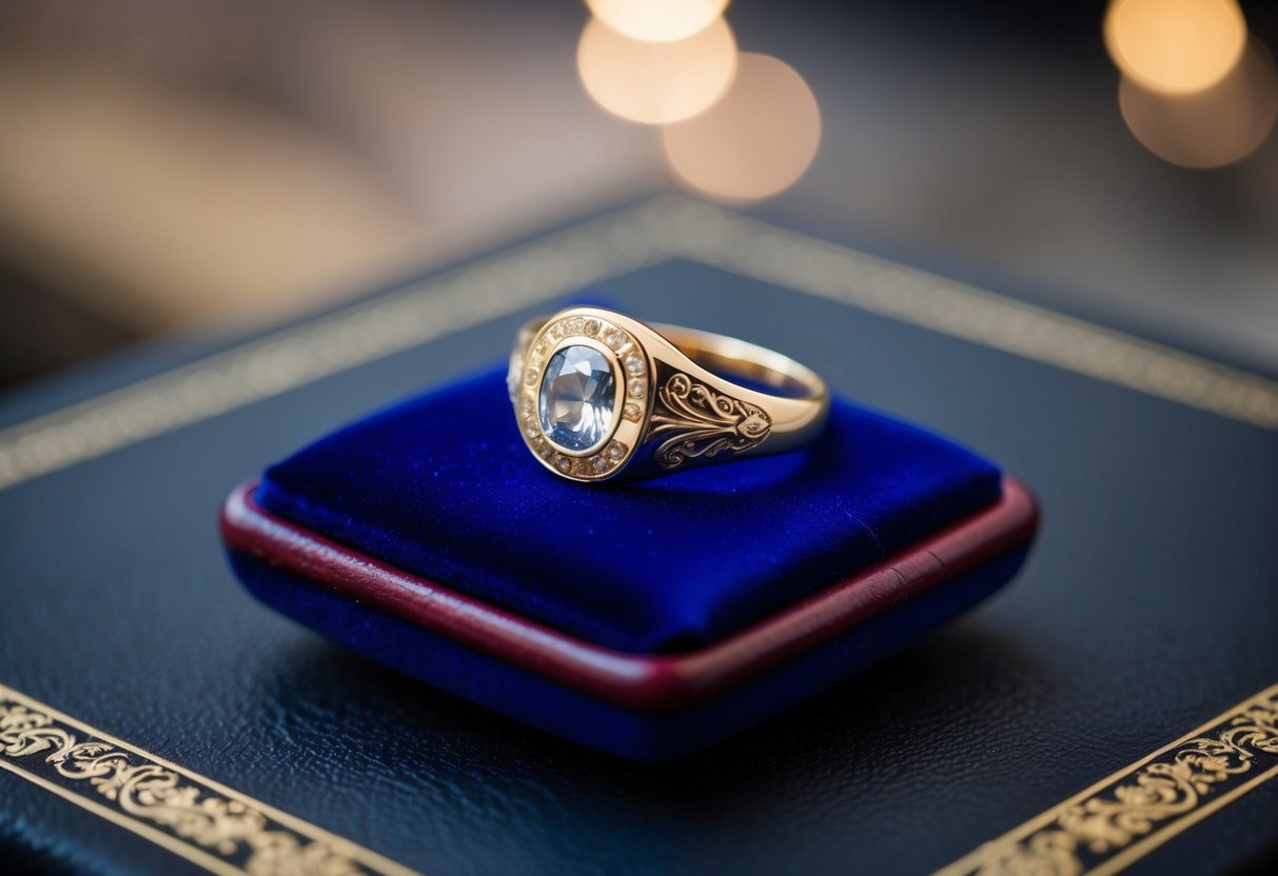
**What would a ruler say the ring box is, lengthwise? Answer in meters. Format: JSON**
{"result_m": 0.05}

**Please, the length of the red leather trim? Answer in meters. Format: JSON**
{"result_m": 0.05}

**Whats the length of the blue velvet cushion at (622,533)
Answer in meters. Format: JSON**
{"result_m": 0.05}

